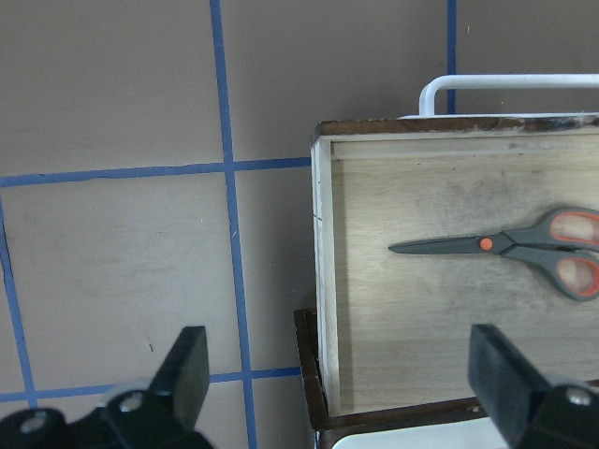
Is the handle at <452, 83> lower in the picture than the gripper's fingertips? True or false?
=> False.
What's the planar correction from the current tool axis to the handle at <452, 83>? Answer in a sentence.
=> Shift it 0.09 m right and 0.11 m up.
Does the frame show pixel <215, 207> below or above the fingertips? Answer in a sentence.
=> In the frame, pixel <215, 207> is above the fingertips.
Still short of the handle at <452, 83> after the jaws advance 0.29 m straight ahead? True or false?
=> False.
